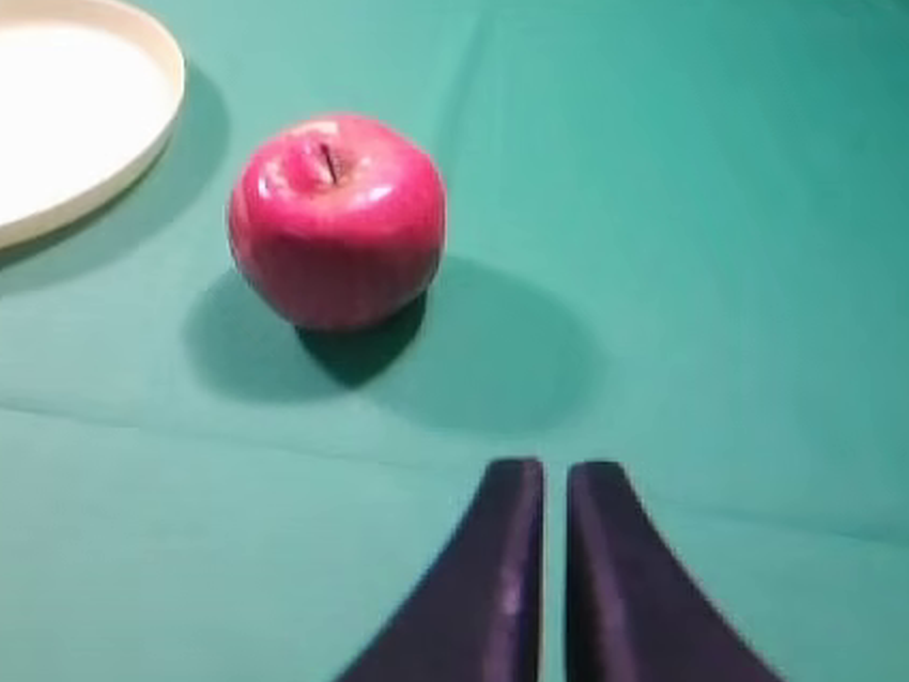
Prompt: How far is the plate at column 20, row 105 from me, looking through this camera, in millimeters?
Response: That's 497 millimeters.

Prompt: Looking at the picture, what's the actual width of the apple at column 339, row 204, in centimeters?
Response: Close to 8 centimeters.

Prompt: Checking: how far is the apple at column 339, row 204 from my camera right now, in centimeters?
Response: Roughly 36 centimeters from the viewpoint.

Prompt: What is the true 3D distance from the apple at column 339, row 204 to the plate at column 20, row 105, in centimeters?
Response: They're about 23 centimeters apart.

